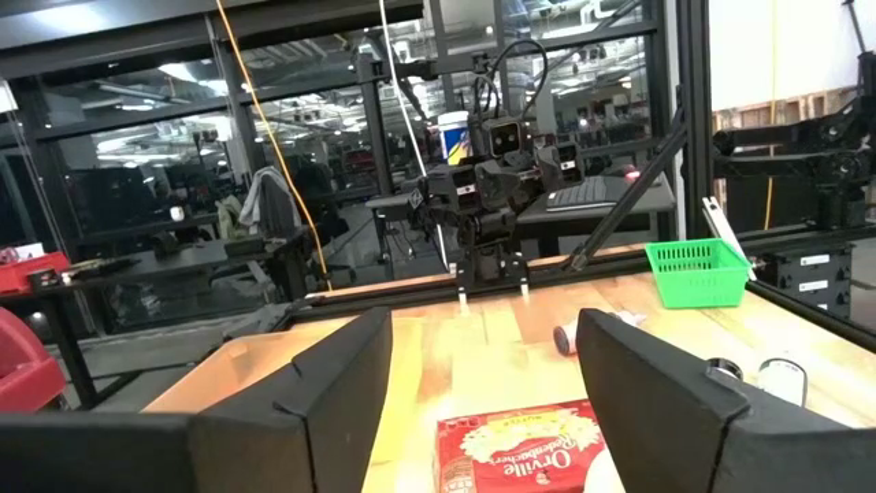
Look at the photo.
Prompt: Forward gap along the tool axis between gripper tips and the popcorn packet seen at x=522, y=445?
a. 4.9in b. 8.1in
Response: b

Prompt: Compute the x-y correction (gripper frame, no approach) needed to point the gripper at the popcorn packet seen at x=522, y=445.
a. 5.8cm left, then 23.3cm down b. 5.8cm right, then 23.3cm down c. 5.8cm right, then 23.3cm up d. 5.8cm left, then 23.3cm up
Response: b

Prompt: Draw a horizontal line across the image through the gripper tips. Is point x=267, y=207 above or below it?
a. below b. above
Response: b

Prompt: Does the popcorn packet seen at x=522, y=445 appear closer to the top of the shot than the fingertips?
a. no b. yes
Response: a

